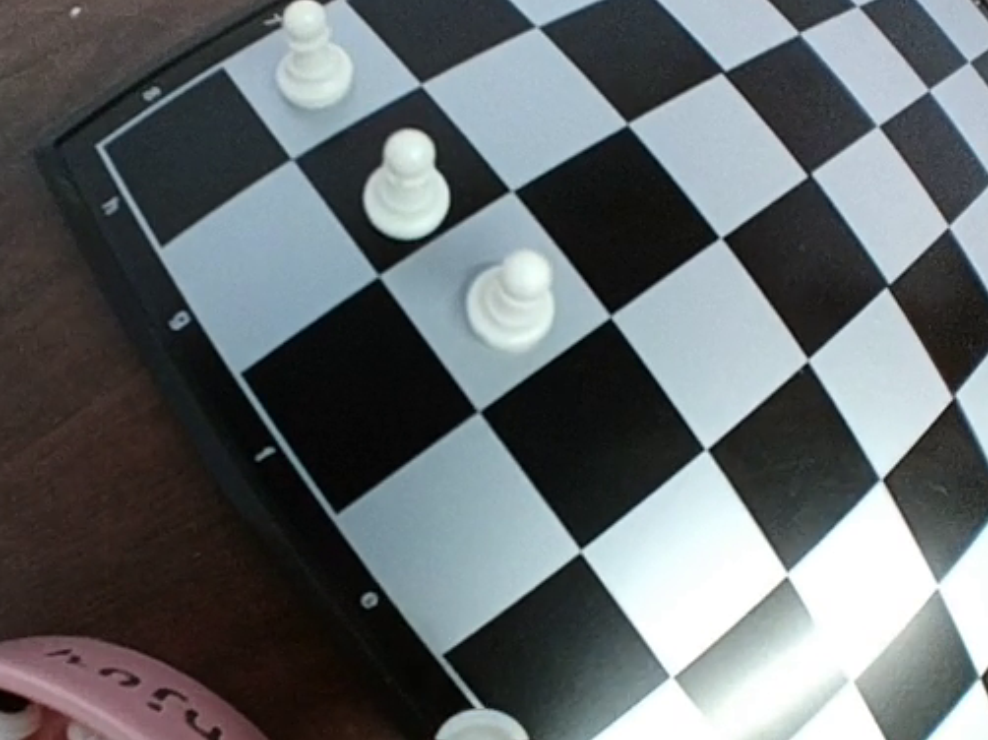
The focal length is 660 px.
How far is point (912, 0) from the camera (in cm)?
14.6
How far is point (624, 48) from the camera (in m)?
0.13
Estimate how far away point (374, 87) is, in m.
0.13
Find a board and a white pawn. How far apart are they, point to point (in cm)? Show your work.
Board: at (742, 536), depth ≈ 12.2 cm
White pawn: at (406, 191), depth ≈ 11.4 cm
Difference in the image plane ≈ 9.1 cm
Depth difference = 12.2 − 11.4 = 0.8 cm
Total distance = √(difference in the image plane² + depth difference²) = √(9.1² + 0.8²) = 9.1 cm
